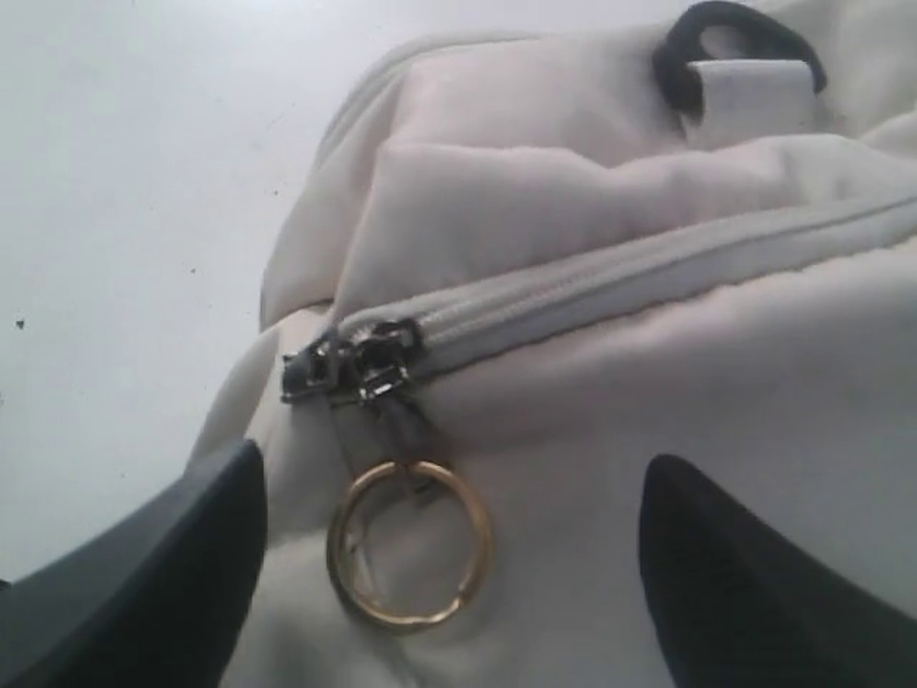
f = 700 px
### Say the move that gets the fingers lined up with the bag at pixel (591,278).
2.6 cm to the right, 3.2 cm up

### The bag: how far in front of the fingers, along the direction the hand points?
2.4 cm

